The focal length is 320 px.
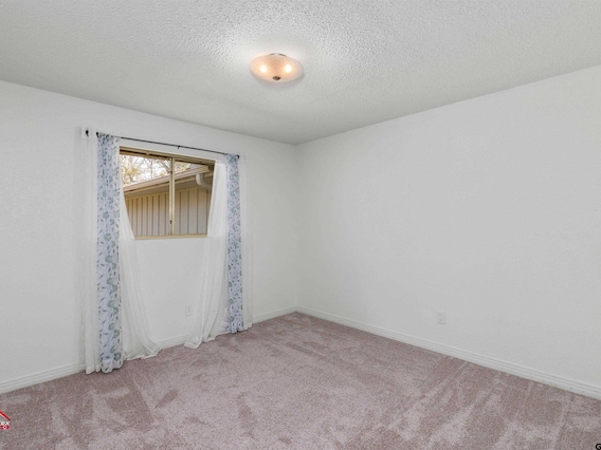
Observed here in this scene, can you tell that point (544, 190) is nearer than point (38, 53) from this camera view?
No

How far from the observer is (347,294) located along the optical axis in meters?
4.03

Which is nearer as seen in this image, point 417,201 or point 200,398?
point 200,398

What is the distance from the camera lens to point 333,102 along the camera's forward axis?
3010 millimetres

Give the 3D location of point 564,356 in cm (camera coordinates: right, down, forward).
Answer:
(202, 101, 250)

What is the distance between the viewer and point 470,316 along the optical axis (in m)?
3.00

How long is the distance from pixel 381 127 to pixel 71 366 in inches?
151

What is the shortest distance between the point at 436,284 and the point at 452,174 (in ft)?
3.58

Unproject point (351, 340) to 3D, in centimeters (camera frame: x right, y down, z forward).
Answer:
(56, 126, 349)

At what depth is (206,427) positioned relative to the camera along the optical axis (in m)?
2.01

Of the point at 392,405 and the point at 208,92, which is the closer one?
the point at 392,405

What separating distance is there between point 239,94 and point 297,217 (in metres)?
2.21

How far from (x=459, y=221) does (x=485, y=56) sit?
1420 millimetres

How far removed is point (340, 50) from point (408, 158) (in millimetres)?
1665

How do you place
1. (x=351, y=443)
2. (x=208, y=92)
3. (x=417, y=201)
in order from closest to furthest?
(x=351, y=443) → (x=208, y=92) → (x=417, y=201)

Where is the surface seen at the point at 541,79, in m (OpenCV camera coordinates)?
(1.91, -1.16, 2.59)

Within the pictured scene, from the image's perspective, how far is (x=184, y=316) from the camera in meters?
3.47

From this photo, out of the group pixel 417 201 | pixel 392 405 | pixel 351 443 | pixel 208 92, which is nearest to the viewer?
pixel 351 443

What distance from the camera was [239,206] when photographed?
3837 mm

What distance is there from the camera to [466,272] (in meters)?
3.02

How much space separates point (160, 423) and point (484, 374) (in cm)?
254

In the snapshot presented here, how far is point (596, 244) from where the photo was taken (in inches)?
93.8

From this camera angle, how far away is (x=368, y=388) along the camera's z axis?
8.16 ft
